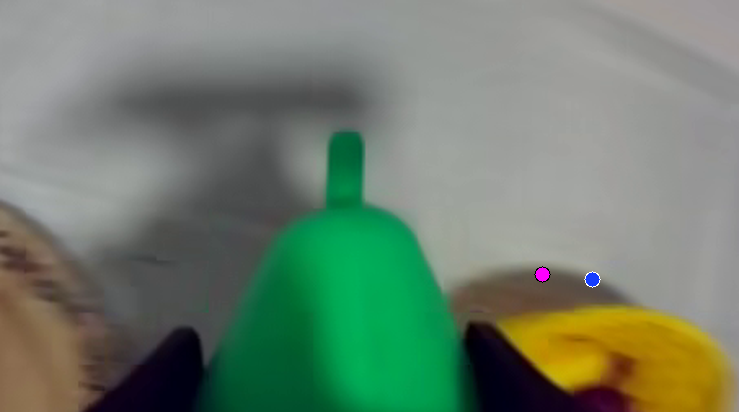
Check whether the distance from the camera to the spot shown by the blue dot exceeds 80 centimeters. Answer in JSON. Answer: {"answer": false}
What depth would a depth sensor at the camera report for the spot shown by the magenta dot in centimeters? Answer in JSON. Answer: {"answer_cm": 41.4}
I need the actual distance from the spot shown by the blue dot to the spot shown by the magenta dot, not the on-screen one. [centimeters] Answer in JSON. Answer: {"answer_cm": 4.1}
